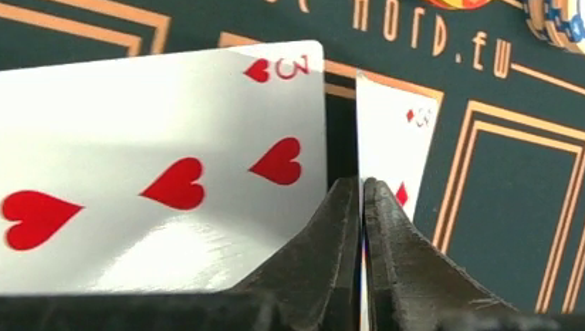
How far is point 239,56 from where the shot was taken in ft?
0.501

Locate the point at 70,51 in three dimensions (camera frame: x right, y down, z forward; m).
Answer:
(-0.046, -0.024, 0.135)

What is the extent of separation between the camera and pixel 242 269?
168 mm

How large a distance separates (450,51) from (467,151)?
0.119ft

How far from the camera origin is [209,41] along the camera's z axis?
14.9 centimetres

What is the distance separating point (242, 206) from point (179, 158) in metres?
0.022

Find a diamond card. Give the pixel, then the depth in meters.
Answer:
[389,141], 0.181 meters

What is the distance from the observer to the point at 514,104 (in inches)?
8.35

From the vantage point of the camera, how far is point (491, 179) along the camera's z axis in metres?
0.215

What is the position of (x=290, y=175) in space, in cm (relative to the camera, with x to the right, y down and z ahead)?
(0.0, 0.2, 16.8)

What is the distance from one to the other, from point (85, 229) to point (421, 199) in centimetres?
10.2

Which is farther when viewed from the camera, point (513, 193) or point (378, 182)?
point (513, 193)

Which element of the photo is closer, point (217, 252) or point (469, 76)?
point (217, 252)

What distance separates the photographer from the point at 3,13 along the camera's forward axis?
127mm

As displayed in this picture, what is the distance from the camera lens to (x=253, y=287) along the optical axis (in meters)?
0.085

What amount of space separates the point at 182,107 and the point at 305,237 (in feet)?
0.189

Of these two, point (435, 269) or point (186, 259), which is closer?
point (435, 269)

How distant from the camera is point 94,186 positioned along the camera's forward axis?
144 millimetres
